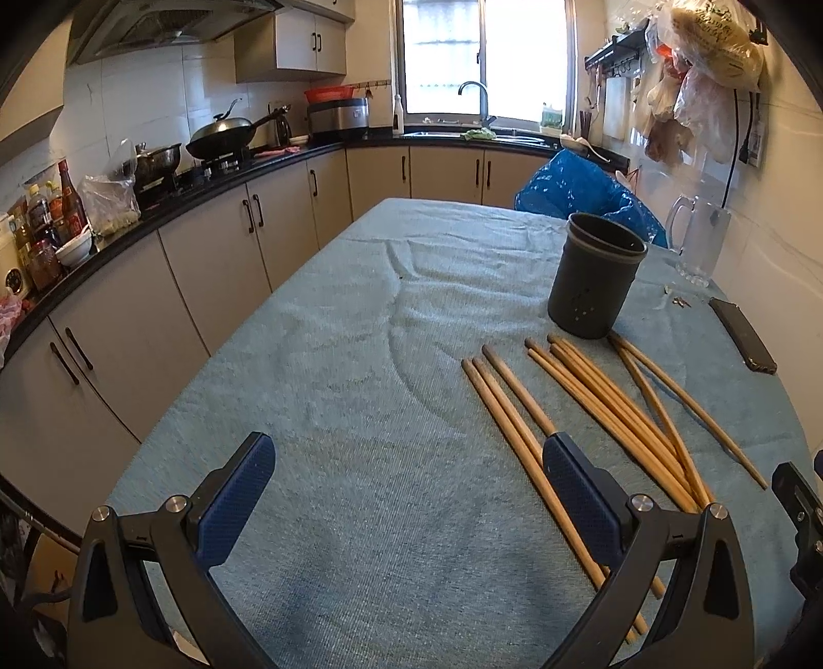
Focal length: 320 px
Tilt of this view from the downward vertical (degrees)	50 degrees
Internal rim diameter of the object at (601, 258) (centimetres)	7.2 cm
